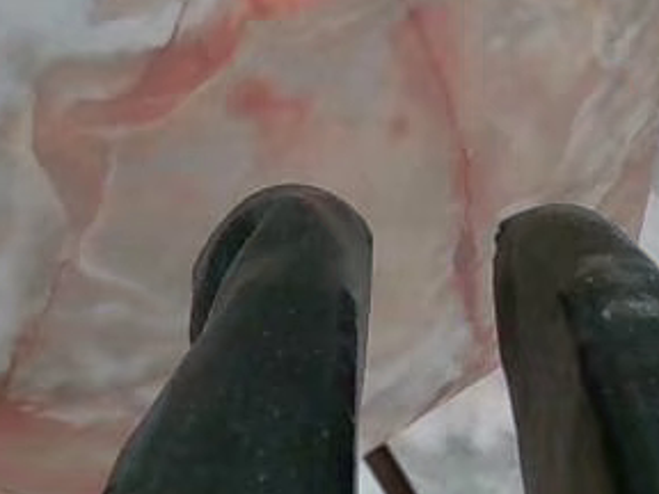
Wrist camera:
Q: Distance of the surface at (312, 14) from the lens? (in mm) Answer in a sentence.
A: The z-distance from the camera to the surface at (312, 14) is 333 millimeters.
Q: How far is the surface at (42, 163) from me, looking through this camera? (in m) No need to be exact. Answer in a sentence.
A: The z-distance from the camera to the surface at (42, 163) is 0.32 meters.
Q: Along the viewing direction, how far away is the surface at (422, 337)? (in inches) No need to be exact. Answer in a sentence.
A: In camera coordinates, the surface at (422, 337) has a depth of 22 inches.
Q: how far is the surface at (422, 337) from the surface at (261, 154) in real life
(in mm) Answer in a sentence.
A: The actual distance between the surface at (261, 154) and the surface at (422, 337) is close to 221 millimeters.
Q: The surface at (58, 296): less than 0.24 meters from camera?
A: no
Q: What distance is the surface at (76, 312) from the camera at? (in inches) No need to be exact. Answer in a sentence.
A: The z-distance from the camera to the surface at (76, 312) is 15 inches.
